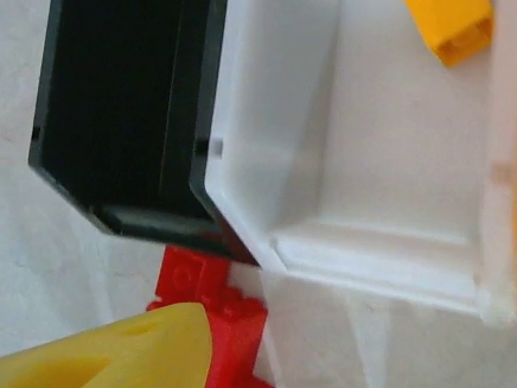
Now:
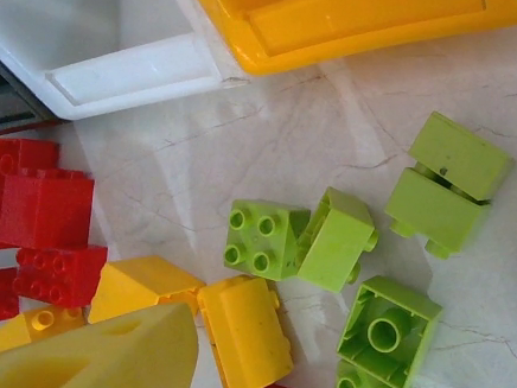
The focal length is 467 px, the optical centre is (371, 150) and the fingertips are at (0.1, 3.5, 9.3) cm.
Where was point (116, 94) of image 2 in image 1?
[342, 276]
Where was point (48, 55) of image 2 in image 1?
[273, 215]
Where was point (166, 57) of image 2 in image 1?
[426, 276]
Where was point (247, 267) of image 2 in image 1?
out of view
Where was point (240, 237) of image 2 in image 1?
out of view
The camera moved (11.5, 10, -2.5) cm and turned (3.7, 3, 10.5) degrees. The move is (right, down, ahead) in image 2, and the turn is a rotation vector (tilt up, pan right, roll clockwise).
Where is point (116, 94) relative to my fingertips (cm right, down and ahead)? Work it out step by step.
In image 1: (342, 276)
Lens distortion: small
Without the rotation = (342, 276) rotated by (-3.7, -3, -10.5) degrees = (344, 315)
Disparity in x = 344 - 116 = 228 px
Pixels from centre = 344 - 371 = -27 px
Depth = (focal length * move right - pixels from centre * move ahead) / disparity = (467 * 11.5 - (-27) * (-2.5)) / 228 = (5370.5 - 67.5) / 228 = 5303 / 228 = 23.3 cm
Right of the camera = (x - centre x) * depth / focal length = (116 - 371) * 23.3 / 467 = -12.7 cm
Down from the camera = (y - centre y) * depth / focal length = (94 - 150) * 23.3 / 467 = -2.8 cm
From the fingertips = (right, down, depth) - fingertips = (-12.7, -2.8, 23.3) - (0.1, 3.5, 9.3) = (-12.8, -6.3, 14.0) cm
Between the fingers? no
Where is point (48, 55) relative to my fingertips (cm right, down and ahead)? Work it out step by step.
In image 1: (273, 215)
Lens distortion: small
Without the rotation = (273, 215) rotated by (-3.7, -3, -10.5) degrees = (263, 266)
Disparity in x = 263 - 48 = 215 px
Pixels from centre = 263 - 371 = -108 px
Depth = (focal length * move right - pixels from centre * move ahead) / disparity = (467 * 11.5 - (-108) * (-2.5)) / 215 = (5370.5 - 270) / 215 = 5100.5 / 215 = 23.7 cm
Right of the camera: about -16.6 cm
Down from the camera: about -4.9 cm
From the fingertips = (right, down, depth) - fingertips = (-16.6, -4.9, 23.7) - (0.1, 3.5, 9.3) = (-16.7, -8.4, 14.4) cm
Between the fingers? no
